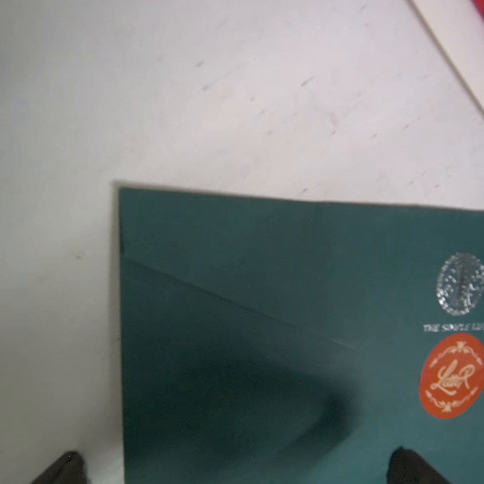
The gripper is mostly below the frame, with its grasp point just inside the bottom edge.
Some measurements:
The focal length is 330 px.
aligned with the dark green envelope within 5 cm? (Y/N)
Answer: Y
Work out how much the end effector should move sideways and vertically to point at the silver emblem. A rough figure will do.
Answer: 8 cm right; 4 cm up
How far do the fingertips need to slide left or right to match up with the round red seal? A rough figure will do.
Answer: 8 cm right
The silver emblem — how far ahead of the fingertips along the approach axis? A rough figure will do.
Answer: 4 cm
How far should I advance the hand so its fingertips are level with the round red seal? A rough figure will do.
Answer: 3 cm
